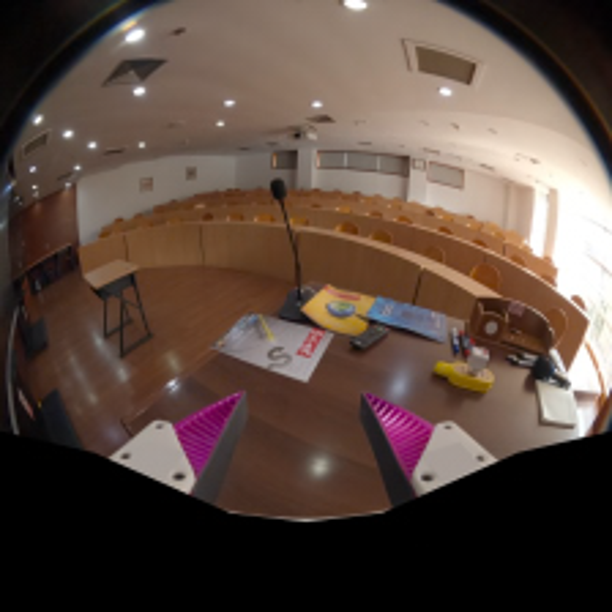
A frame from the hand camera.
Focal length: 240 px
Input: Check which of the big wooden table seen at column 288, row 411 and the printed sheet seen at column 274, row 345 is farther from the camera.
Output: The printed sheet.
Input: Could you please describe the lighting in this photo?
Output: Ceiling lights are on, and very bright light comes in from the right side, washing out that area.
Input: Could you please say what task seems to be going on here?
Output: Possibly handling or tidying items on a desk
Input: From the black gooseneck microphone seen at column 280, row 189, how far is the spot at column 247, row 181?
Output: About 28.8 feet.
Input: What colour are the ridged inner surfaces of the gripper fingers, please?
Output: Bright magenta
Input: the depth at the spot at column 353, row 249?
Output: About 8.2 feet.
